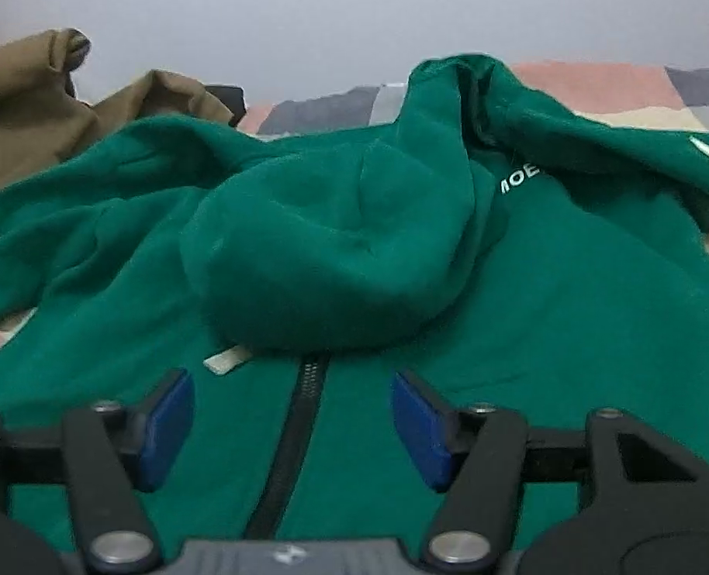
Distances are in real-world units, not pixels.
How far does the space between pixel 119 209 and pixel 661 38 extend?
1.83m

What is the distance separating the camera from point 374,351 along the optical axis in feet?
1.01

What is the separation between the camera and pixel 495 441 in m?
0.09

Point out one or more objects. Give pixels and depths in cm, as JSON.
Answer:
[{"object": "zip", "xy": [296, 432], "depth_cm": 26.3}]

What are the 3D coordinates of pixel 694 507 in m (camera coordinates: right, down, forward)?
(0.044, 0.029, 0.061)

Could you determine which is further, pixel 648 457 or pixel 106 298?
pixel 106 298

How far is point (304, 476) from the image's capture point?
0.784ft

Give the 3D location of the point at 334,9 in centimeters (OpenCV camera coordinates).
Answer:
(-4.9, -90.3, 172.3)

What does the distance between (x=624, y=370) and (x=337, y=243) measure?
164 millimetres

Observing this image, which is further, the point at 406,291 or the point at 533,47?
the point at 533,47

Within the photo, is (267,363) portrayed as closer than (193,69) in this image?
Yes

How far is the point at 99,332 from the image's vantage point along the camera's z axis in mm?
403

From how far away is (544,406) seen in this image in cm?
25.8

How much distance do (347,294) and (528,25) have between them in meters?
1.71

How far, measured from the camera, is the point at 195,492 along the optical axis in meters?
0.24

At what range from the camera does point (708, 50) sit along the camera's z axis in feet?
5.20

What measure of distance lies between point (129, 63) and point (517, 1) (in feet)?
4.58

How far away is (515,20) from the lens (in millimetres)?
1662
